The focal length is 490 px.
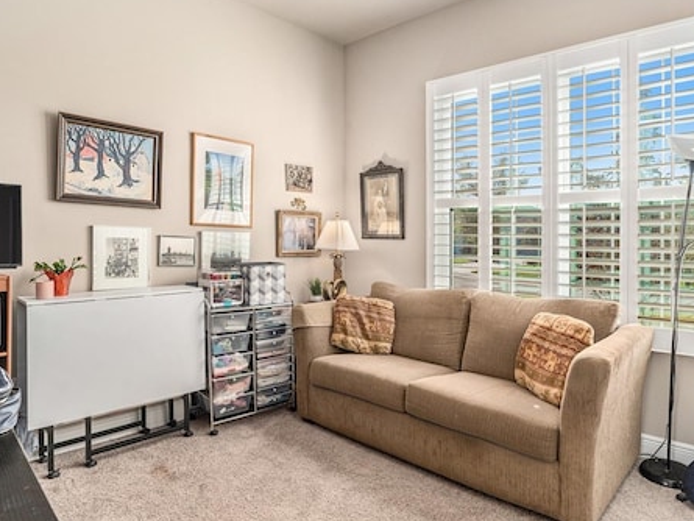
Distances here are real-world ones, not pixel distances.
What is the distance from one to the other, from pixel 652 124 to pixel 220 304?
2878mm

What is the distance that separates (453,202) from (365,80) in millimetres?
1505

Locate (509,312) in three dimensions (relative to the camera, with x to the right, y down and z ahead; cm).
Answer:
(98, 31, 295)

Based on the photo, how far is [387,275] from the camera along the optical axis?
4.24m

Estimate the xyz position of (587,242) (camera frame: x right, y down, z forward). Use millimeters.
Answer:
(1495, -114, 2999)

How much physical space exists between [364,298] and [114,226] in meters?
1.70

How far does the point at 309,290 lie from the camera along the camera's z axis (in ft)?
14.4

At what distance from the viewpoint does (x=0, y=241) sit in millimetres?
2676

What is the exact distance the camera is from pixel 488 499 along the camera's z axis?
2.41 m

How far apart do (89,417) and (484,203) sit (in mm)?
2779

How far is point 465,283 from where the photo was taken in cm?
364

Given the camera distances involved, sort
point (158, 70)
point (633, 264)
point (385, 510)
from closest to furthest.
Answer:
point (385, 510) → point (633, 264) → point (158, 70)

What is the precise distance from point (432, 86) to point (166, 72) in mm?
1970

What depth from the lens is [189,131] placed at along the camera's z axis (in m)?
3.55

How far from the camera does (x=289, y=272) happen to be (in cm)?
423

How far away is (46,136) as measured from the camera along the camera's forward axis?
295 centimetres

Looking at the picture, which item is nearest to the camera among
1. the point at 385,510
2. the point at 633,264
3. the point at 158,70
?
the point at 385,510

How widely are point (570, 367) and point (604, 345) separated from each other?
8.2 inches

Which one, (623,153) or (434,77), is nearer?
(623,153)

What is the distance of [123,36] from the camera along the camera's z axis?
321 centimetres

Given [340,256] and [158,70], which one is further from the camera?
[340,256]

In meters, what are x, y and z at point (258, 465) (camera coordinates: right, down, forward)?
(-0.48, 1.12, 2.80)

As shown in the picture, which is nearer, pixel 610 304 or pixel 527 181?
pixel 610 304
